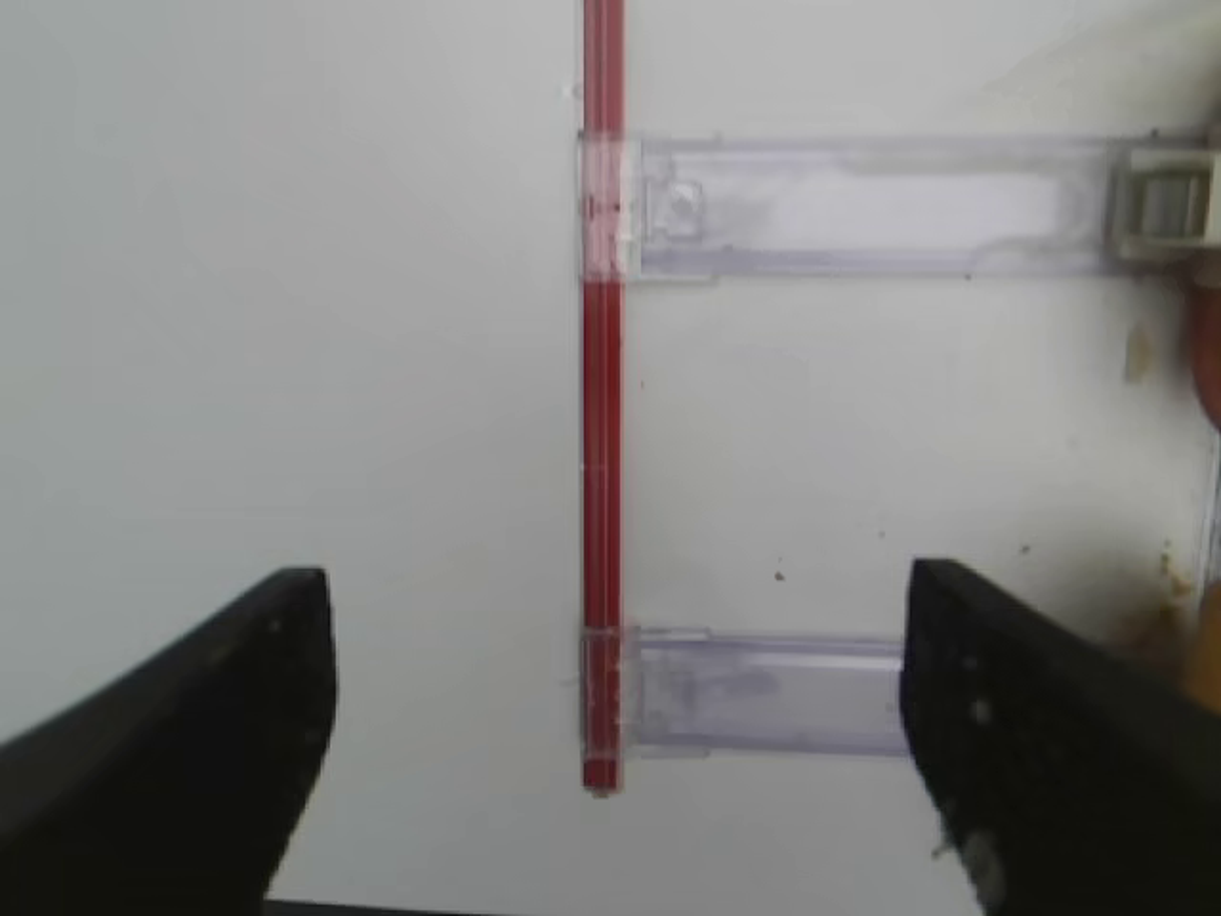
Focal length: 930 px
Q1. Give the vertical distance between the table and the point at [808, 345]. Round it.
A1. It's 0 cm up.

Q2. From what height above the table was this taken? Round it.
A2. It's 25 cm up.

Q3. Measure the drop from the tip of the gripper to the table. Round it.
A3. I'd estimate 14 cm.

